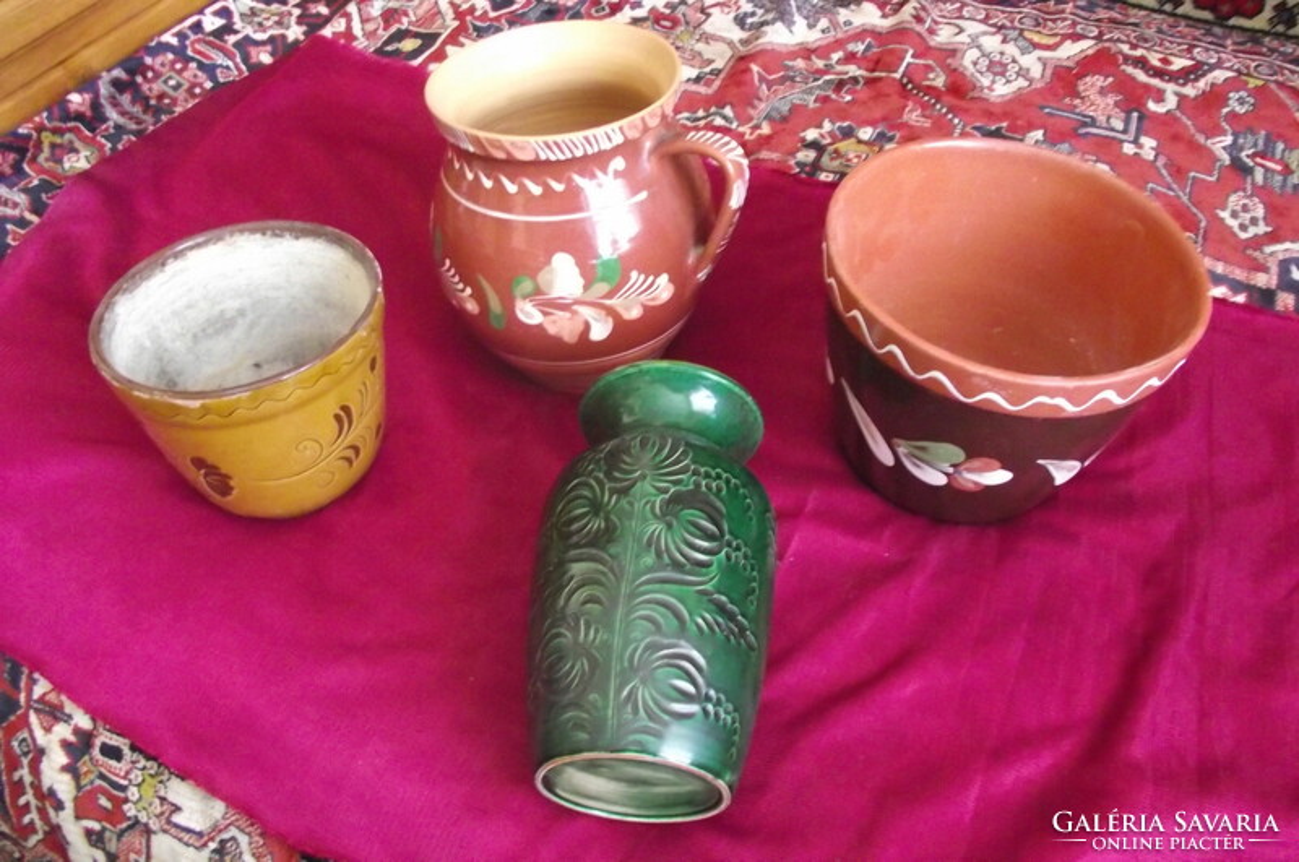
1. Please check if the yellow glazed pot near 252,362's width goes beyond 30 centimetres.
No.
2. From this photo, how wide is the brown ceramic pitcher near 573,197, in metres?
Approx. 0.192 metres.
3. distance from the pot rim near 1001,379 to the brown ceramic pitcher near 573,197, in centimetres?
Approx. 23.7 centimetres.
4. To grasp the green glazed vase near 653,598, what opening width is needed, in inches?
Approx. 4.2 inches.
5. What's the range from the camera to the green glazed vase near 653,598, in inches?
Approx. 24.2 inches.
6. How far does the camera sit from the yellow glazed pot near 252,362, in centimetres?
Approx. 82.5 centimetres.
